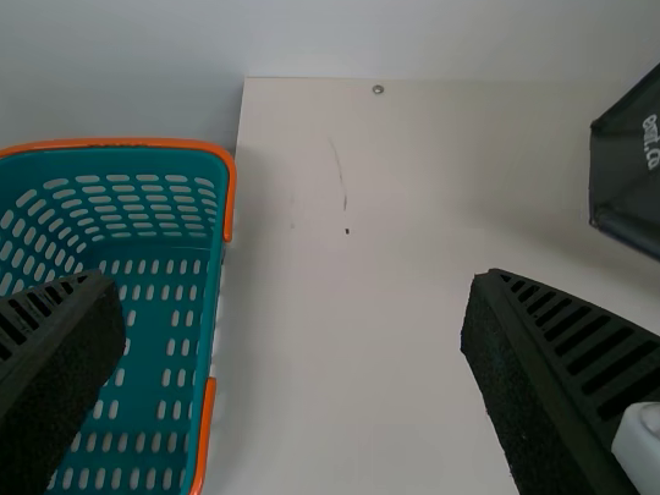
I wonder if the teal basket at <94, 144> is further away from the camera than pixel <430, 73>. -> no
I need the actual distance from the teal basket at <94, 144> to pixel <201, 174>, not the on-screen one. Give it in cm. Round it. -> roughly 11 cm
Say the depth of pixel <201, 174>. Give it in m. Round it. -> roughly 0.52 m
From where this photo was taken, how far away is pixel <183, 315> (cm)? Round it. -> roughly 61 cm
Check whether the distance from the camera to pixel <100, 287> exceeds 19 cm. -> no
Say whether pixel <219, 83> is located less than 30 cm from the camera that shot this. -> no
